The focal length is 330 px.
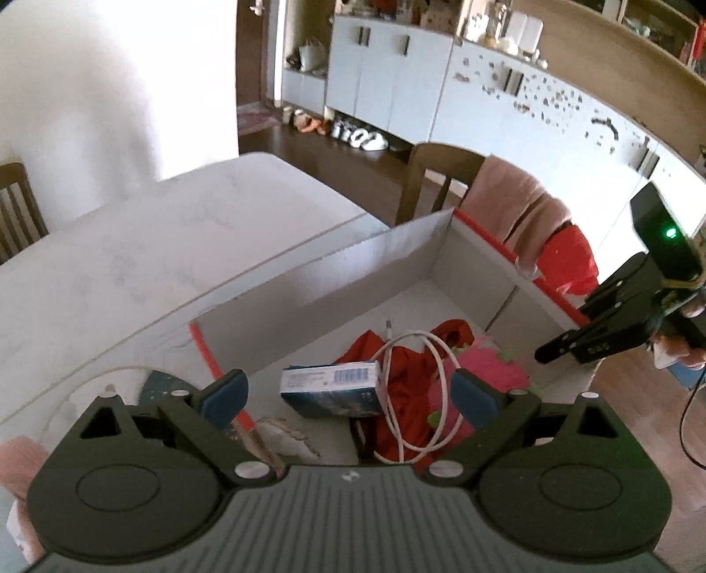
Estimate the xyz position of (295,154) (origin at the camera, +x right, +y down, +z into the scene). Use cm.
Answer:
(-37.7, -97.1, 214.6)

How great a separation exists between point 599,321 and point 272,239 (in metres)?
0.381

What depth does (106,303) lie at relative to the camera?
0.321 m

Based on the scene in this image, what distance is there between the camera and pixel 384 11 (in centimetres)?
177.1

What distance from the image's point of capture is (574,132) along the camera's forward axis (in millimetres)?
1222

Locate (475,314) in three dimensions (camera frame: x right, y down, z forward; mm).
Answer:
(142, 24, 353)

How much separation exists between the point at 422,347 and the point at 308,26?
10.050 ft

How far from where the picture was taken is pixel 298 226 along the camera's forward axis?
1.470 ft

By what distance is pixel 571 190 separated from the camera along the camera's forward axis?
1.397 metres

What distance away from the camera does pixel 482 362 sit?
0.798ft

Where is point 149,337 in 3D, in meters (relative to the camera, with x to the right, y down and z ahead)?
(-0.215, 0.047, 0.305)

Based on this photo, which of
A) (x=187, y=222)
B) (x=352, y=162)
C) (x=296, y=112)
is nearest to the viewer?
(x=187, y=222)

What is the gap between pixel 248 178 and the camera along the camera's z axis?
0.513 m

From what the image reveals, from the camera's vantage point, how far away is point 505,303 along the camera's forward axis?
1.023 ft

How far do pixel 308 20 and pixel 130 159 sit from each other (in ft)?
7.515

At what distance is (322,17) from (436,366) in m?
2.975

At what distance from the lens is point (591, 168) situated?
1.247 metres

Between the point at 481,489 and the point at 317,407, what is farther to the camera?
the point at 317,407

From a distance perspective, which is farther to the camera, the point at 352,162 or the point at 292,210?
the point at 352,162

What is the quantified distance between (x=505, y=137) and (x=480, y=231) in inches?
64.39

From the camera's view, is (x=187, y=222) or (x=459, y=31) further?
(x=459, y=31)

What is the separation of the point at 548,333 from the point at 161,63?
1.285 m

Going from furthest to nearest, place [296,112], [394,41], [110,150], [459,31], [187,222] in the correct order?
[296,112] > [394,41] > [459,31] > [110,150] > [187,222]
